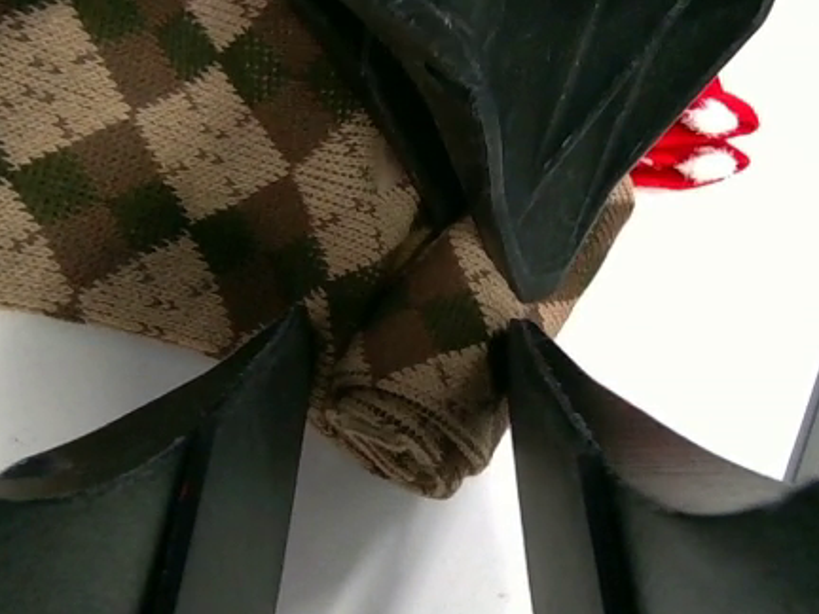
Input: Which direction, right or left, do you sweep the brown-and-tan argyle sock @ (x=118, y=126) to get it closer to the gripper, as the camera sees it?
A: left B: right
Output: B
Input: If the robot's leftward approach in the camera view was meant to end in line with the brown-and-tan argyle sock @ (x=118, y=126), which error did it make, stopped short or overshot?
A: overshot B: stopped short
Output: B
